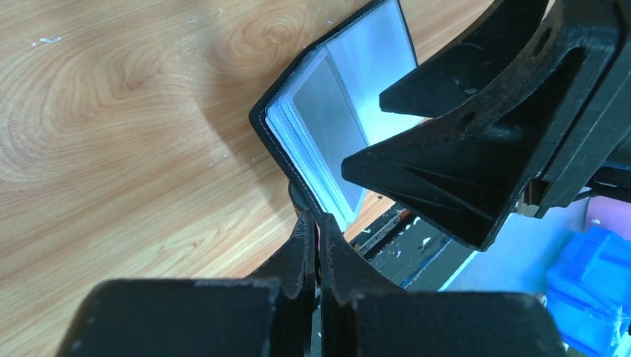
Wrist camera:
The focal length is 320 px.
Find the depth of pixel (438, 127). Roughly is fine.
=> 13 cm
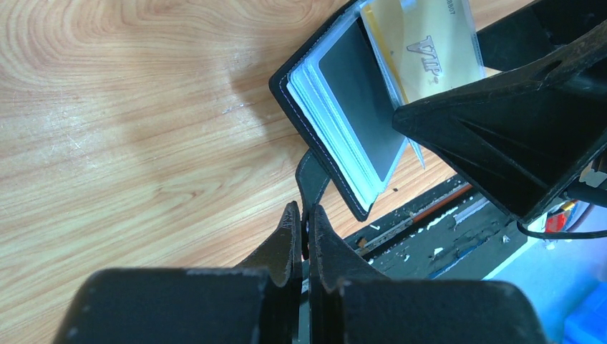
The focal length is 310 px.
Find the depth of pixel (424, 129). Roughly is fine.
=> 16 cm
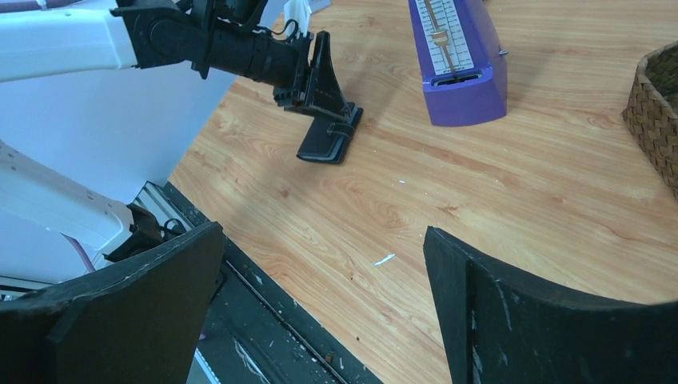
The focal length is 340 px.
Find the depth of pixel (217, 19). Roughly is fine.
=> 38 cm
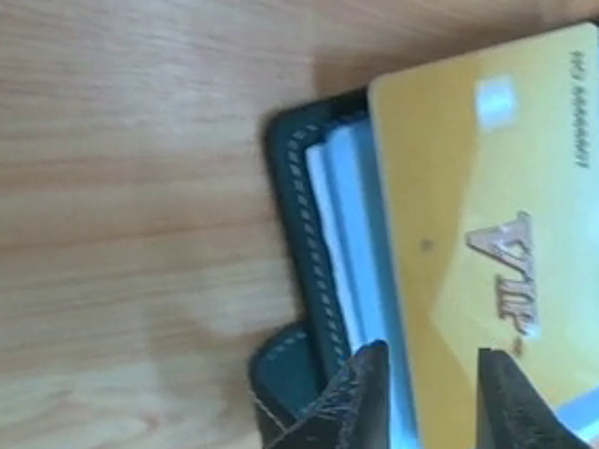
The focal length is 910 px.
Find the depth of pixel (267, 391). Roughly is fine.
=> 18 cm
